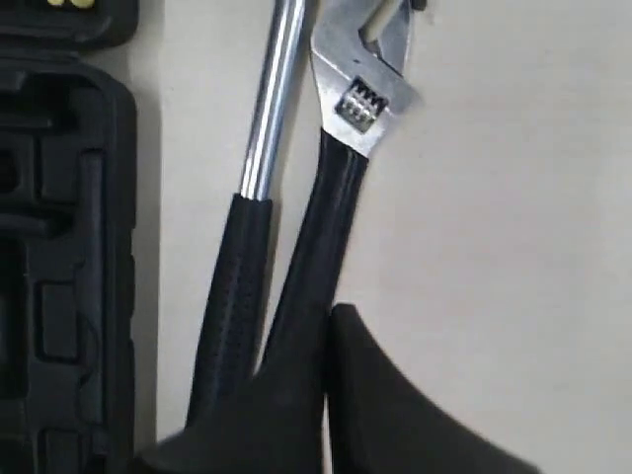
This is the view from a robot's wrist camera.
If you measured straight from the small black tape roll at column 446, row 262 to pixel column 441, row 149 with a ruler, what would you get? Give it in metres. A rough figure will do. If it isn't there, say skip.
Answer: skip
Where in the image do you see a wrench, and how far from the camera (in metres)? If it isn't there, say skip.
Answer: column 342, row 188, 0.21 metres
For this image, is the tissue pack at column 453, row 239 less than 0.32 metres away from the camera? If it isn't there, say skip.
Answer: skip
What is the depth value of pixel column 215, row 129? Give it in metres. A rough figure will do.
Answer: About 0.21 metres.
